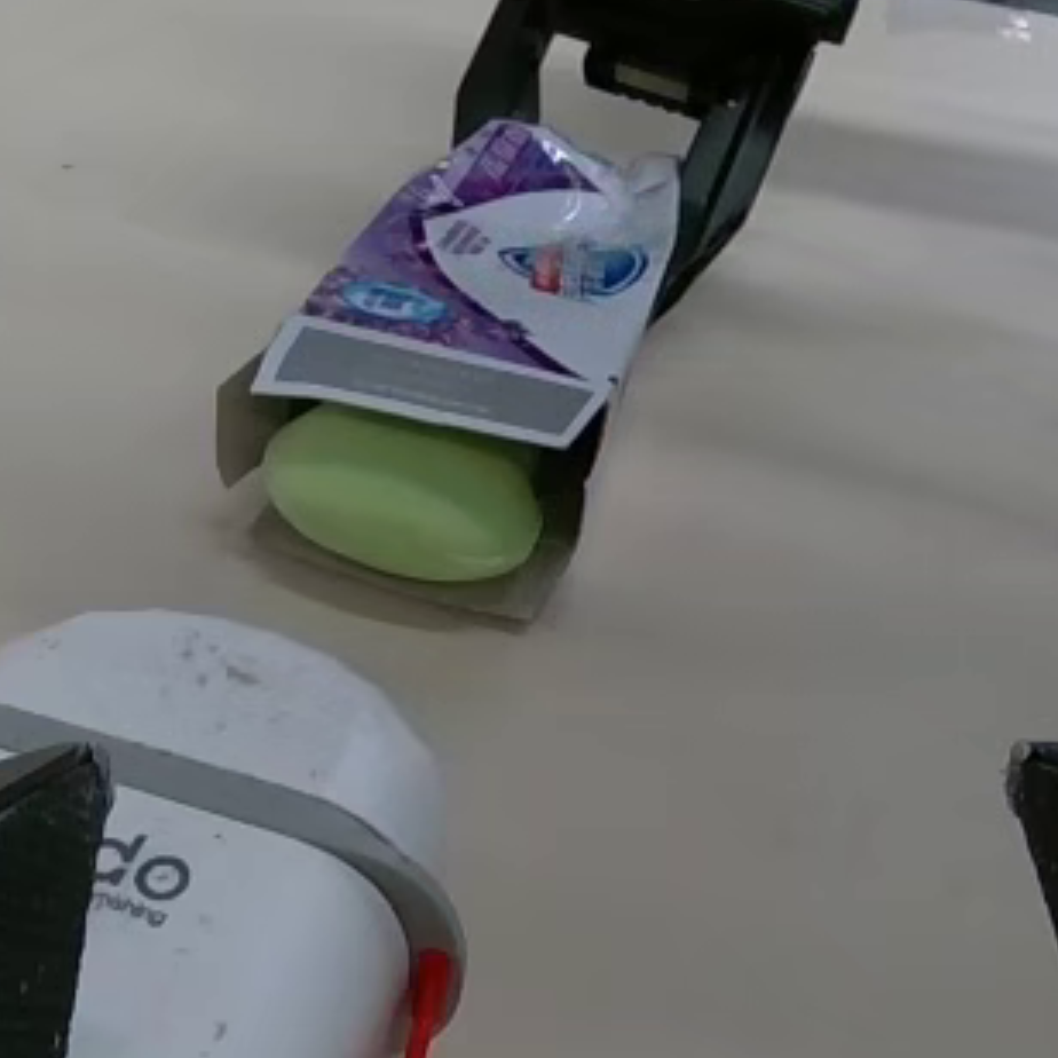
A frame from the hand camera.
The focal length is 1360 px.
- Tell me how long the green soap bar at (407,503) is, end to end. Report lengths in millimetres. Number only.
= 53
- What gripper opening do I need for the green soap bar at (407,503)? Report lengths in millimetres. Number only.
= 28
- Which one's further back, the green soap bar at (407,503) or the case at (156,991)?
= green soap bar
